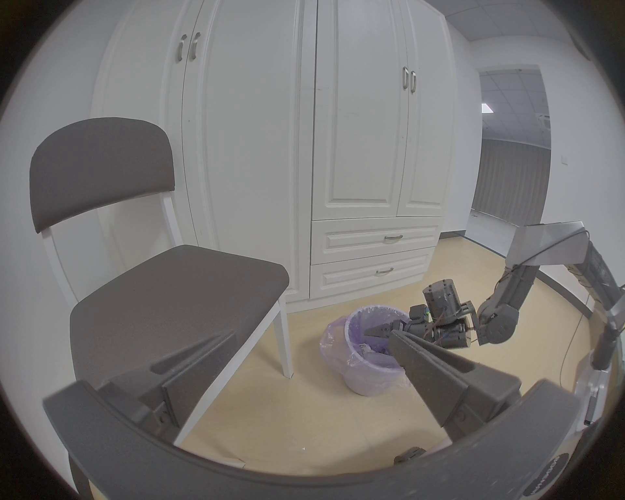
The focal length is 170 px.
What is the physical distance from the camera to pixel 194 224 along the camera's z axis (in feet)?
1.56

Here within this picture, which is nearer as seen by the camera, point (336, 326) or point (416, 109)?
point (336, 326)

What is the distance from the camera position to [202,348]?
2.57 inches

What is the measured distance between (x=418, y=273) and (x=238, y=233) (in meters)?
1.02

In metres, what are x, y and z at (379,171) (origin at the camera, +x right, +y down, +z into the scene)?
(0.259, -0.306, 0.587)

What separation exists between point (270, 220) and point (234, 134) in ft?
0.96

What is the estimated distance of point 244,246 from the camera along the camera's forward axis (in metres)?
0.56

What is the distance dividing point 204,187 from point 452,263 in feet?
5.83

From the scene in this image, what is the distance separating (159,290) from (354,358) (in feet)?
1.39

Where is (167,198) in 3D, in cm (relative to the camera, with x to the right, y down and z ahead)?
(-40.8, -14.8, 37.2)

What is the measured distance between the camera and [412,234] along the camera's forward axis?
780 mm

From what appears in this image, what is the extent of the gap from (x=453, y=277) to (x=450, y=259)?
1.069 ft

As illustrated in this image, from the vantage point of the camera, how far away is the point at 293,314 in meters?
0.77

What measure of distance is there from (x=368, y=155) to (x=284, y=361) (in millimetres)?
741

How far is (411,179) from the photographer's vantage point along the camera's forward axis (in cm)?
64.4

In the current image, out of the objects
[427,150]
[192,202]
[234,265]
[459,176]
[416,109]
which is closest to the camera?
[234,265]

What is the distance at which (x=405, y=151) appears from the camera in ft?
1.90

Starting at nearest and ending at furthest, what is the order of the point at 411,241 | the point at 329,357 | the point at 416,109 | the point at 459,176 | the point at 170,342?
the point at 170,342
the point at 329,357
the point at 416,109
the point at 411,241
the point at 459,176

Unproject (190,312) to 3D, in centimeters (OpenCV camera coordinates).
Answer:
(-17.2, 8.8, 19.9)

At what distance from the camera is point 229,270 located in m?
0.30

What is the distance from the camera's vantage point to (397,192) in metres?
0.65

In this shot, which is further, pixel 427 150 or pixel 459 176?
pixel 459 176

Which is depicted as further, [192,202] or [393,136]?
[393,136]
